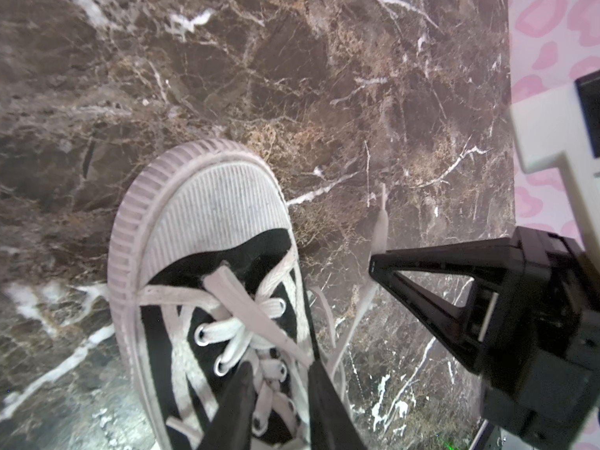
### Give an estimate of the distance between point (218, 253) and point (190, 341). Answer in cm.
3.7 cm

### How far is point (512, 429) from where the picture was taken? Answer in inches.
5.0 in

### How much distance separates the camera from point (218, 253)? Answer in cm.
11.9 cm

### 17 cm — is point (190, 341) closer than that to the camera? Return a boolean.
true

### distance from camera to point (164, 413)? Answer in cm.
10.4 cm

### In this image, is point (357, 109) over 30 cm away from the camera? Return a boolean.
false

